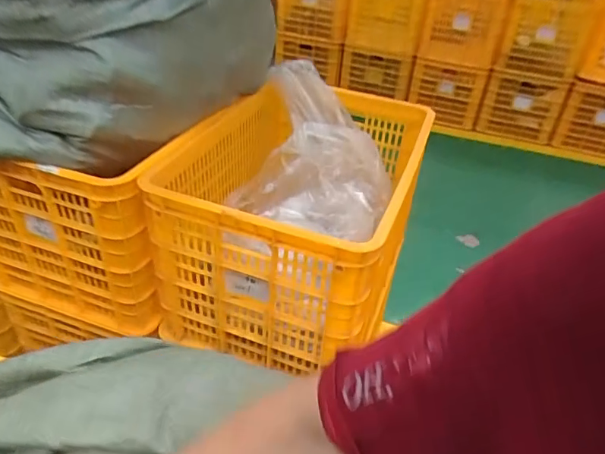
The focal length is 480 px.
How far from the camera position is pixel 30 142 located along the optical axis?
789mm

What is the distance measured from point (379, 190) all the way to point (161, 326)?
0.557 meters

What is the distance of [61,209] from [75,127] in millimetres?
163

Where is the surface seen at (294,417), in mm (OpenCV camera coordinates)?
(-5, 136, 342)

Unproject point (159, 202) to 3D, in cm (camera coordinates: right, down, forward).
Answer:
(-23.6, -4.1, 79.5)

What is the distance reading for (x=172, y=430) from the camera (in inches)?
17.17

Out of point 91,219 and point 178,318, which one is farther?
point 178,318

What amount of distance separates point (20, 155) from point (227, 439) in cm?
65.0

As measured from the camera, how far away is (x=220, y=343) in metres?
0.961

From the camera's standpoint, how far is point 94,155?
834 millimetres

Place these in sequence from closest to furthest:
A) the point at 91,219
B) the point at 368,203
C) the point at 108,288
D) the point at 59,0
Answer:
the point at 59,0 < the point at 91,219 < the point at 108,288 < the point at 368,203

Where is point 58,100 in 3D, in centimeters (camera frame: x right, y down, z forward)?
(-38.4, -19.8, 75.5)

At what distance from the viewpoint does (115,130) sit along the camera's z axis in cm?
83.3

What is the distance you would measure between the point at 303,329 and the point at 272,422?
1.657ft

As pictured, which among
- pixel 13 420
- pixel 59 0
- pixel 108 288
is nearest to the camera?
pixel 13 420

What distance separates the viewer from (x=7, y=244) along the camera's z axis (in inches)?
39.12

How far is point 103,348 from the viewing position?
0.538 m

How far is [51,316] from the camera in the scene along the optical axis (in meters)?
1.090

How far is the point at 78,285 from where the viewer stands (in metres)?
0.992

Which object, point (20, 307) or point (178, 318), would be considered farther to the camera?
point (20, 307)

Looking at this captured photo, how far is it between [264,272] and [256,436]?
0.447 meters

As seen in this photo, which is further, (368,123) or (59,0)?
(368,123)

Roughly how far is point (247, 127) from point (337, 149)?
0.830 ft
